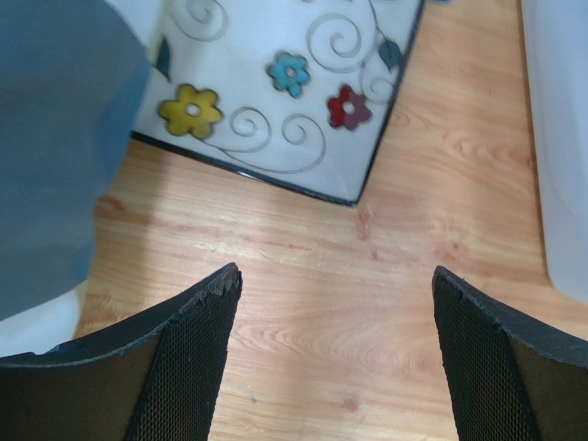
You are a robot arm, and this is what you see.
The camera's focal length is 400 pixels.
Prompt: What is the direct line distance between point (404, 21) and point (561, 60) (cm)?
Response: 13.3 cm

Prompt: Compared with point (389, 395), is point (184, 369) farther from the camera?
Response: no

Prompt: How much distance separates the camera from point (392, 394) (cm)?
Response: 36.6 cm

